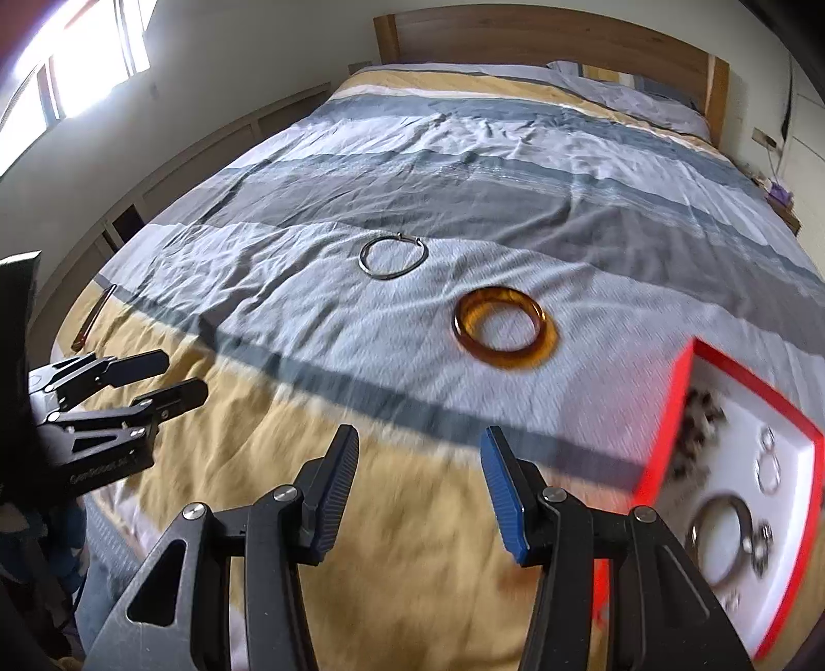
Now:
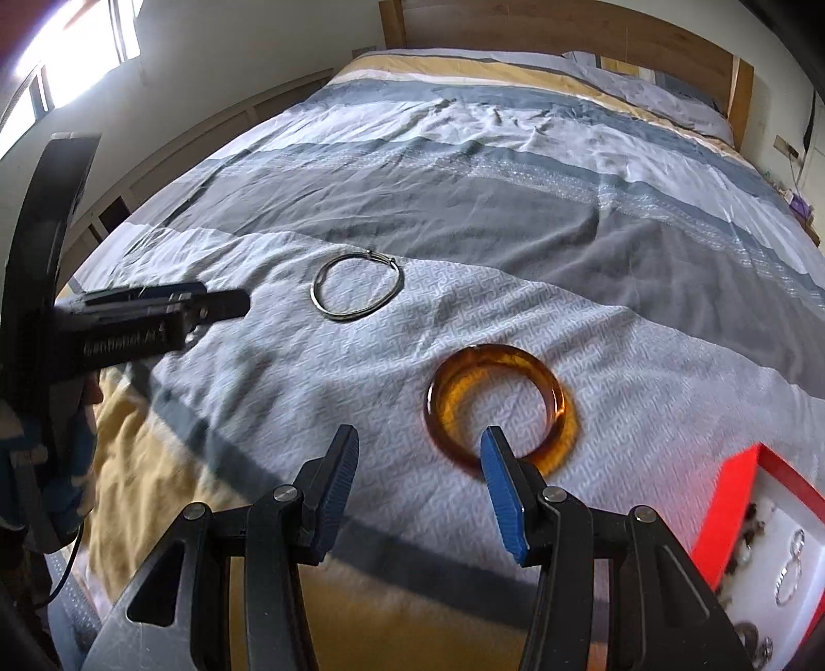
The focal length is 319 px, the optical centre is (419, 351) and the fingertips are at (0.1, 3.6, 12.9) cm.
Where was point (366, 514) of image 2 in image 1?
[418, 390]
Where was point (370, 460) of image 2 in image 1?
[418, 359]
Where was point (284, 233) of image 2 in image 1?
[327, 223]
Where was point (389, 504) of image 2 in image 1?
[434, 383]
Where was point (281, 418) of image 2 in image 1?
[349, 339]
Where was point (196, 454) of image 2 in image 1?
[271, 377]
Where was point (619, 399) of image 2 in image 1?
[585, 319]
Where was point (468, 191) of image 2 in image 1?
[469, 191]
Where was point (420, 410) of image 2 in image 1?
[449, 327]
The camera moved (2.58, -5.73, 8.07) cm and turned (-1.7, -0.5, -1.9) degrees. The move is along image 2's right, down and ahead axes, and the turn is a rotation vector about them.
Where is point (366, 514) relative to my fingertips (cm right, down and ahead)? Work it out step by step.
Same point in image 1: (418, 390)
Lens distortion: too large to triangulate
Depth ≈ 13.8 cm
Right of the camera ≈ -2.6 cm
Down from the camera ≈ 7.8 cm
From the fingertips = (right, down, depth) - fingertips = (-2.6, 7.8, 13.8) - (0.1, 3.6, 12.9) = (-2.7, 4.2, 0.9) cm
Between the fingers? no
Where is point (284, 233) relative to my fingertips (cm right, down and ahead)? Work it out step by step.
Same point in image 1: (327, 223)
Lens distortion: too large to triangulate
Depth ≈ 27.8 cm
Right of the camera ≈ -13.3 cm
Down from the camera ≈ -11.7 cm
From the fingertips = (right, down, depth) - fingertips = (-13.3, -11.7, 27.8) - (0.1, 3.6, 12.9) = (-13.4, -15.3, 14.9) cm
Between the fingers? no
